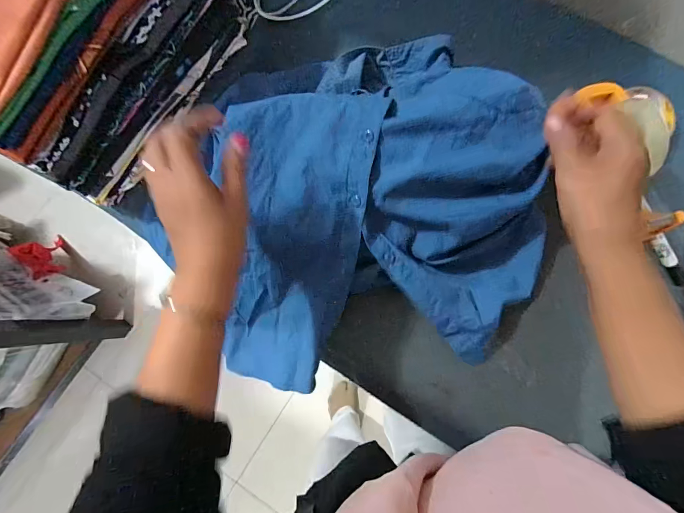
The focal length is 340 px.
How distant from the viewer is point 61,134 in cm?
37.3

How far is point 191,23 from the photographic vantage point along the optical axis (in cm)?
43.2

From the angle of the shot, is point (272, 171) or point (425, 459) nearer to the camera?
point (425, 459)

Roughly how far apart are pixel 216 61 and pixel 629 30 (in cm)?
58.6

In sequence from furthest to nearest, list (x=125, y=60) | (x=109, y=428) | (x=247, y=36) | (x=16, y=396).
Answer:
(x=16, y=396) → (x=247, y=36) → (x=125, y=60) → (x=109, y=428)

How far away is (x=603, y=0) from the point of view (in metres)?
0.482

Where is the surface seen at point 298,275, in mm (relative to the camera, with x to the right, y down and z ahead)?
(-51, 22, 397)

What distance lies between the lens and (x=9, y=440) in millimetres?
1099

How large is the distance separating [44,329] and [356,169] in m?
1.109

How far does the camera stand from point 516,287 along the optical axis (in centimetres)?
41.9

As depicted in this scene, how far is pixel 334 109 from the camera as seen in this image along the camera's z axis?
0.370 meters

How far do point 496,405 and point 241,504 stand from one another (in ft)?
3.552

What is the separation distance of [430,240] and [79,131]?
1.375ft

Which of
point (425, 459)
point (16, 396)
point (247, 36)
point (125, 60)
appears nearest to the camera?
point (425, 459)

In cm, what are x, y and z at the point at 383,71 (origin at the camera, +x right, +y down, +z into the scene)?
(5.8, -26.0, 48.4)

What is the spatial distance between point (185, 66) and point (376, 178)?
314 millimetres

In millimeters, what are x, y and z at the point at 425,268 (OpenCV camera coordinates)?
(96, 14, 395)

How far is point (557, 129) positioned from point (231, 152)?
0.265m

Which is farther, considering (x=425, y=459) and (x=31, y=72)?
(x=31, y=72)

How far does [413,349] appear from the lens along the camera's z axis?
1.396 ft

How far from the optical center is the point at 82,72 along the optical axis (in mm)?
355

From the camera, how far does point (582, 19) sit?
0.507 m

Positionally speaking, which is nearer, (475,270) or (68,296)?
(475,270)
